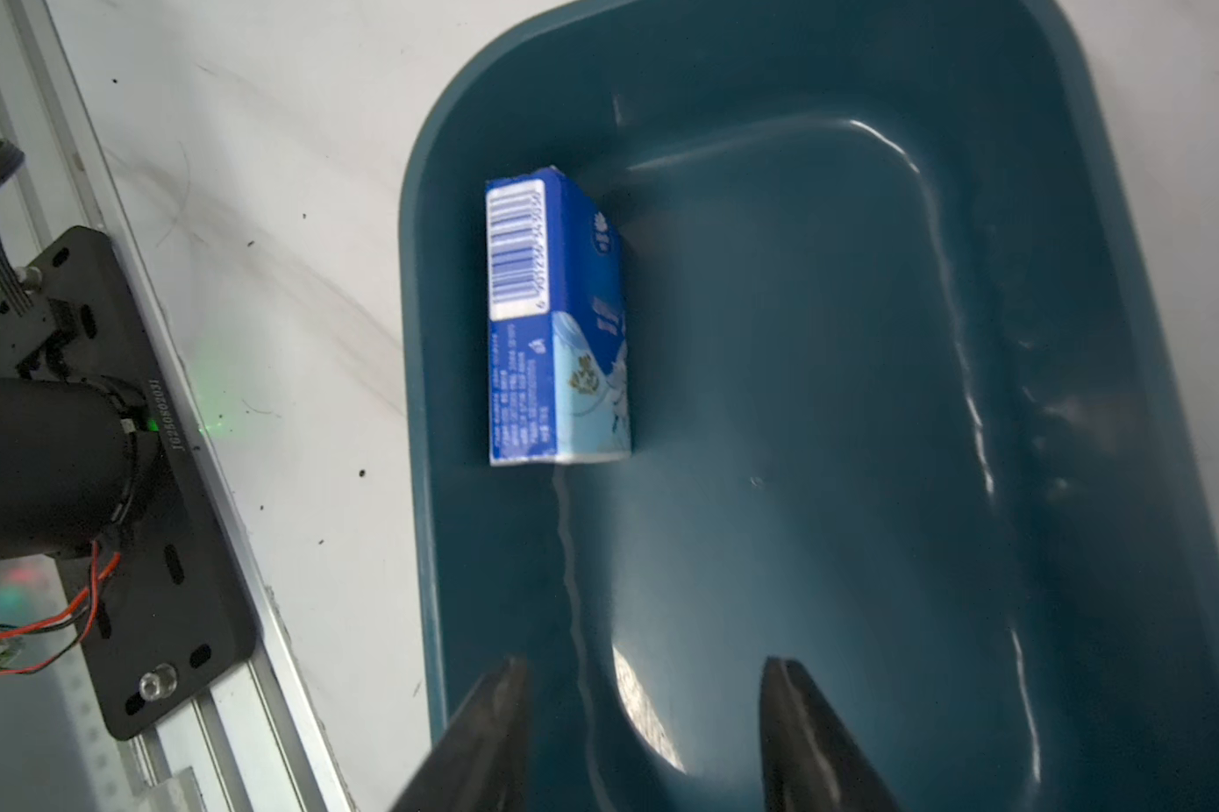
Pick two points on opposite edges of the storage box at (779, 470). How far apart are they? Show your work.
True span ≈ 17.0 cm
Endpoints: (418, 559), (1171, 375)
Apparent span = sqrt((1171 - 418)^2 + (559 - 375)^2) = 775 px
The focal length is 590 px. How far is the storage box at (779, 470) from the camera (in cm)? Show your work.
Distance from the camera = focal length * true span / apparent span = 590 * 17.0 / 775 = 12.9 cm
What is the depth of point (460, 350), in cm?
16.6
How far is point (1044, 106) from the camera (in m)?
0.132
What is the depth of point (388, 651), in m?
0.216
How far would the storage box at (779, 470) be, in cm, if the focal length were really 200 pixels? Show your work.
Distance from the camera = focal length * true span / apparent span = 200 * 17.0 / 775 = 4.4 cm
